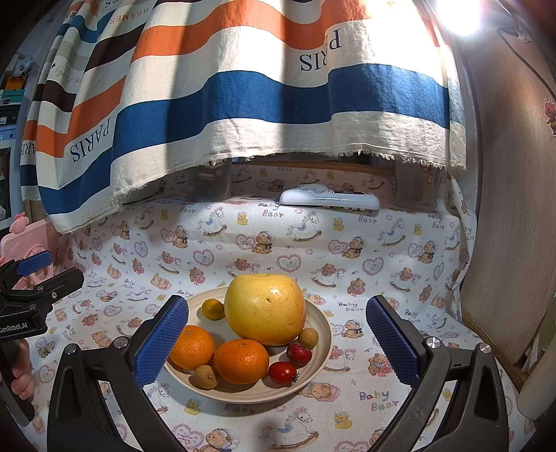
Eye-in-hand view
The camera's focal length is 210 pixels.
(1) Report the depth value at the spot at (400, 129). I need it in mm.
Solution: 189
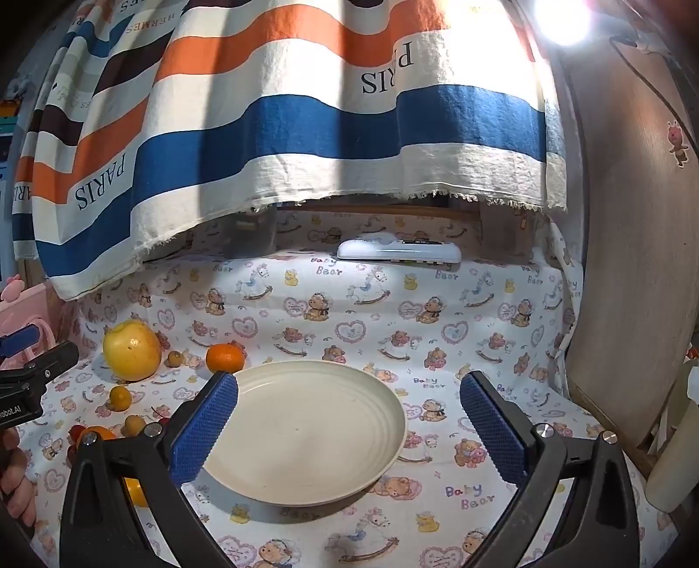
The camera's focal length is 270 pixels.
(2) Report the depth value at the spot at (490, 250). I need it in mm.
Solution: 324
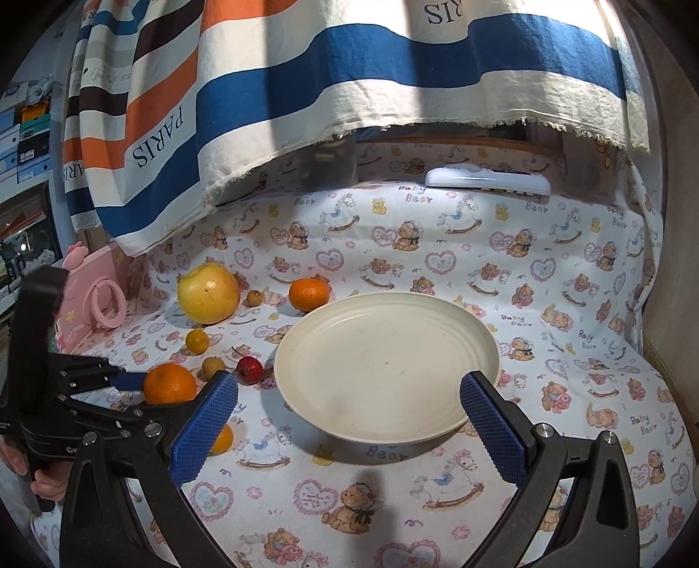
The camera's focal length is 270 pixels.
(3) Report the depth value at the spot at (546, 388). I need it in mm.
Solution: 175
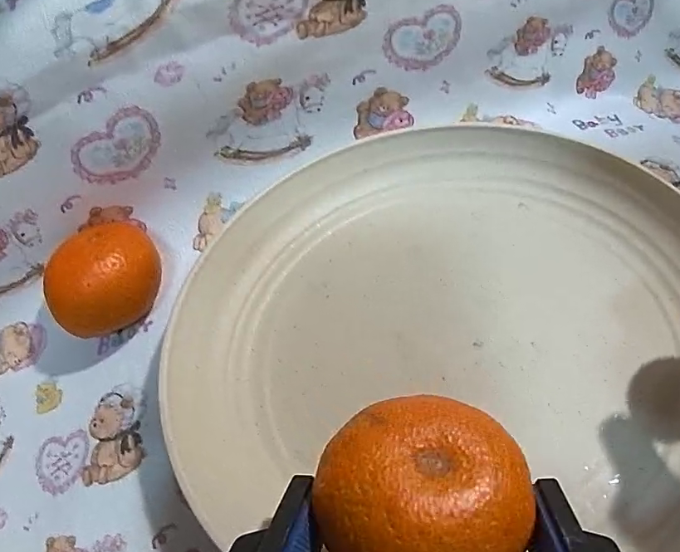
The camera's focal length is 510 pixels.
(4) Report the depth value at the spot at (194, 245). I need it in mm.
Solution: 222
